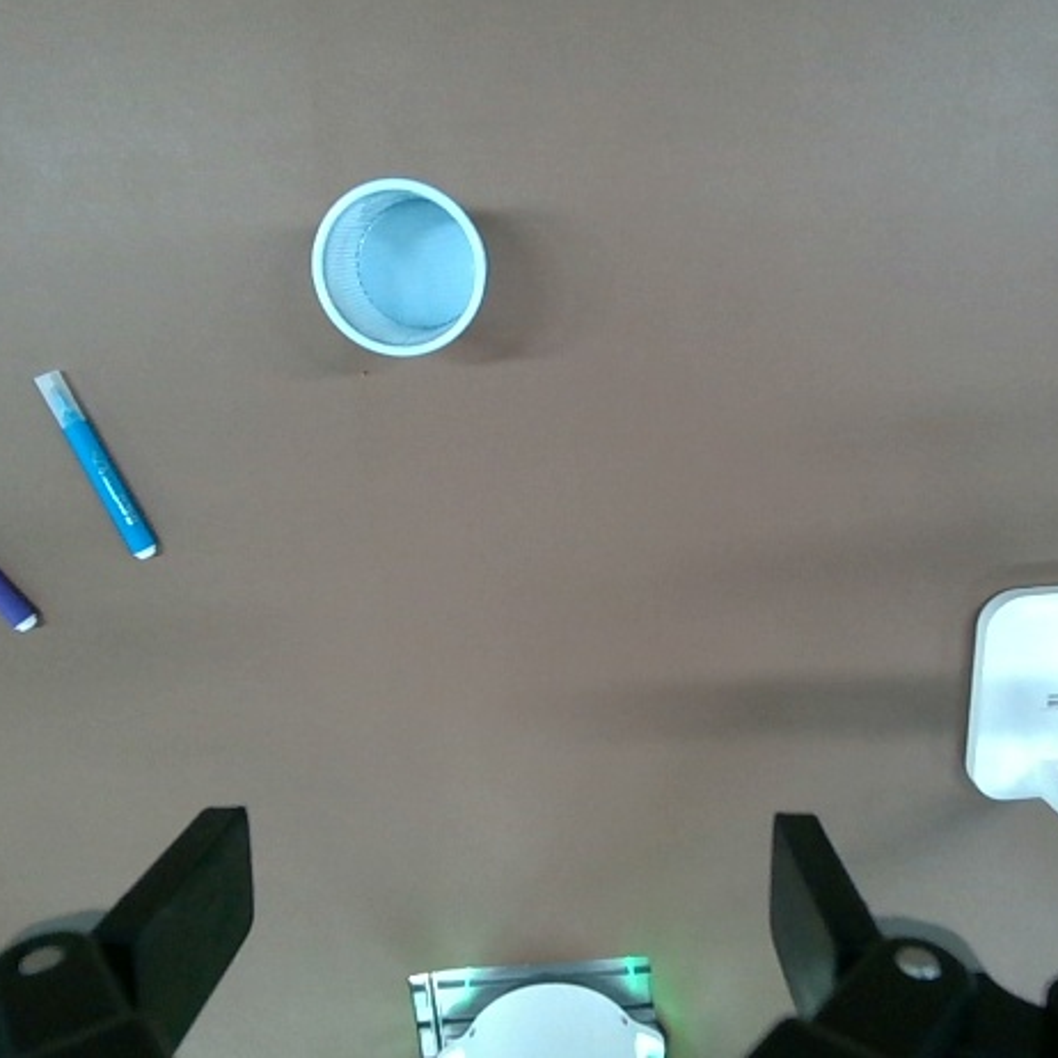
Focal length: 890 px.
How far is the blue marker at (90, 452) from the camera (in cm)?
56.4
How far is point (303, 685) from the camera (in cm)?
63.6
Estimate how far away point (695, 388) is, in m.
0.58
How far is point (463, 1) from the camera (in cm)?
51.2
